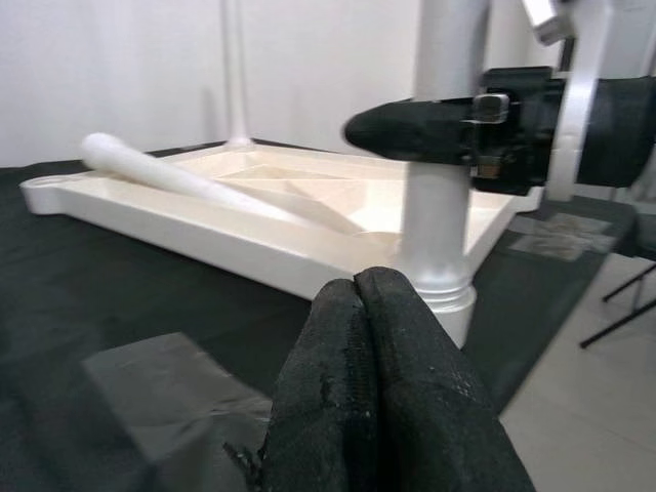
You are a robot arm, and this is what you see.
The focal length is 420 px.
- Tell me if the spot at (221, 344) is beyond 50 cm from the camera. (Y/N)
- N.
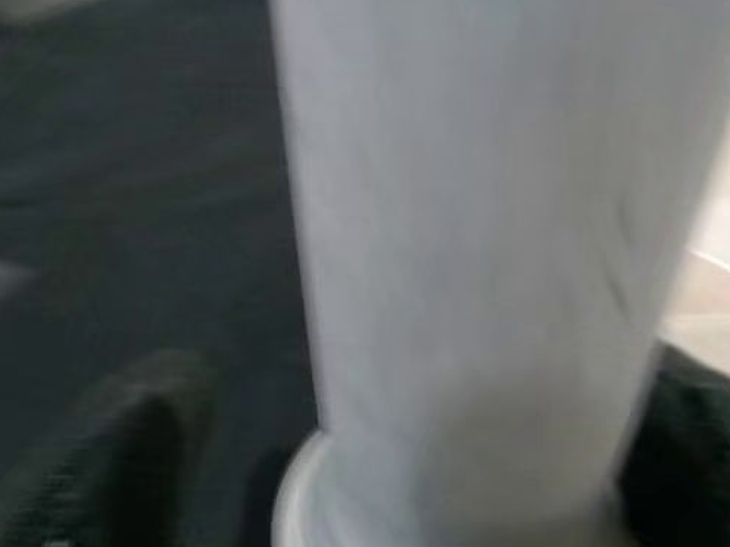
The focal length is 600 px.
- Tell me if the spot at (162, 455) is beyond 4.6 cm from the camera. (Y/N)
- Y.
